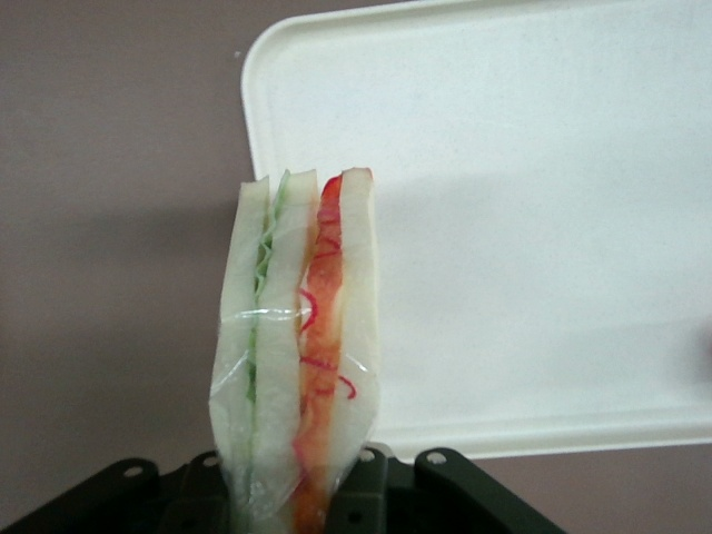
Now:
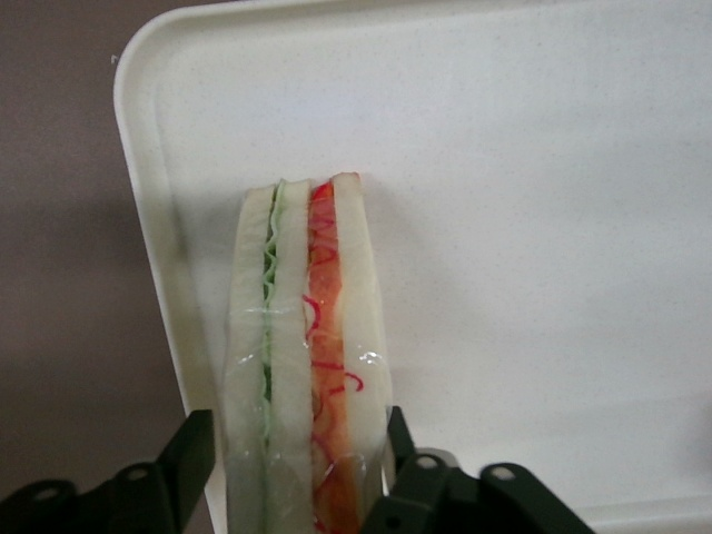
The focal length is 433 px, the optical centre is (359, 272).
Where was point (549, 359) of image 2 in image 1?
[561, 288]
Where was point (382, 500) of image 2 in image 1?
on the gripper
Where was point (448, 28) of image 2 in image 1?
[487, 28]
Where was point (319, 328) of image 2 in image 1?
moved
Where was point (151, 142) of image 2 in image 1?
[264, 115]
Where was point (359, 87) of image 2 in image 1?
[418, 73]
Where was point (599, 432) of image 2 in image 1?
[601, 349]
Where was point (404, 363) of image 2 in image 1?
[446, 287]
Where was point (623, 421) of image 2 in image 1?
[621, 340]
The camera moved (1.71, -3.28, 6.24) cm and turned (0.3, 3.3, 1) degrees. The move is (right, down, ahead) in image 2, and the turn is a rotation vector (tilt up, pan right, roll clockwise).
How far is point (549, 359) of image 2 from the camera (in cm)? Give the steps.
In image 1: (561, 288)
Lens distortion: small
Without the rotation = (561, 288) rotated by (-0.3, -3.3, -1) degrees = (532, 287)
Disparity in y = 287 - 359 = -72 px
Pixels from centre = 287 - 272 = 15 px
Depth = (focal length * move down - pixels from centre * move ahead) / disparity = (433 * (-3.28) - 15 * 6.24) / (-72) = (-1420.24 - 93.6) / (-72) = -1513.84 / (-72) = 21.0 cm
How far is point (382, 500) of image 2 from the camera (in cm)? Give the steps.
In image 1: it moves with the camera, so can't triangulate
Depth ~ 9.2 cm
